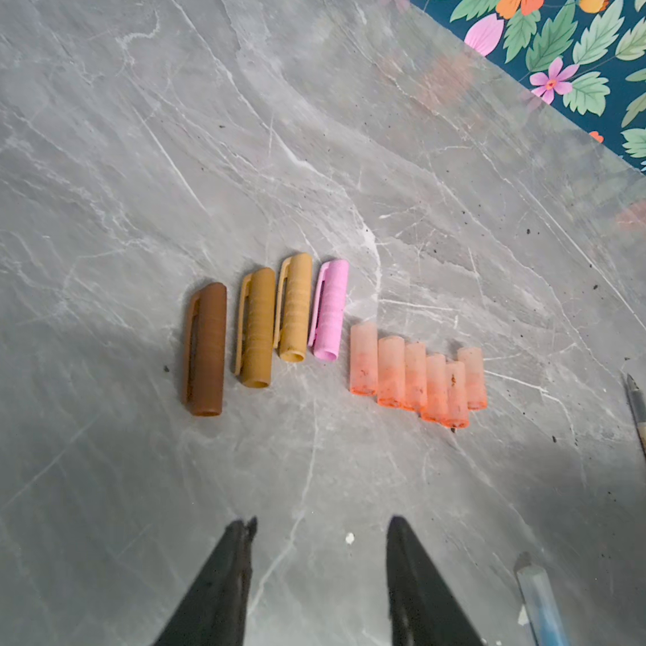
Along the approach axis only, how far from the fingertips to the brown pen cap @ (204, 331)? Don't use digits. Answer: Nine centimetres
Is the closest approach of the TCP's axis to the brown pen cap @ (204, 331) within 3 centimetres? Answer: No
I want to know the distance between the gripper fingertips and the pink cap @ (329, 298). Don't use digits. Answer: Thirteen centimetres
